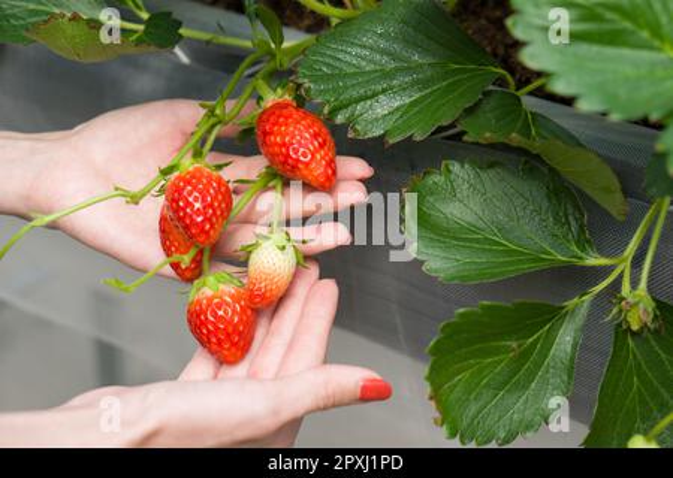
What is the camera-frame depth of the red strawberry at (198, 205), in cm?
69.3
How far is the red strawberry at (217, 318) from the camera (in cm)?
69.1
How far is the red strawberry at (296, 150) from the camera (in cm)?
70.5
